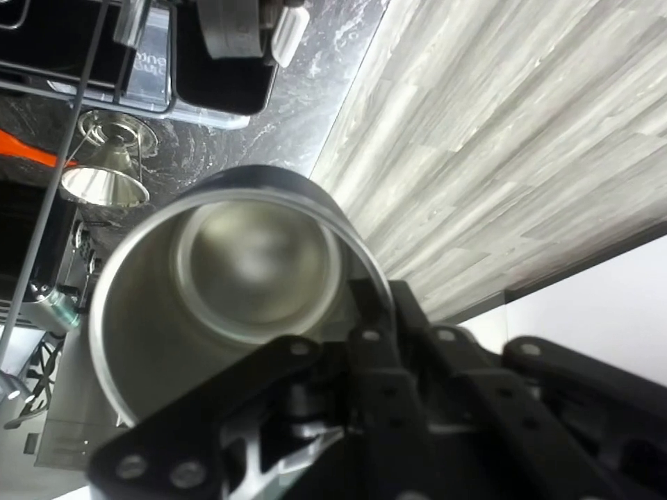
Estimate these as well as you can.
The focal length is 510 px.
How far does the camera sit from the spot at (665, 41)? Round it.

Roughly 1.56m.

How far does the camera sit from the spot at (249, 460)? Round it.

Roughly 0.10m.

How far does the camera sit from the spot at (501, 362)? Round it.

Roughly 0.13m.

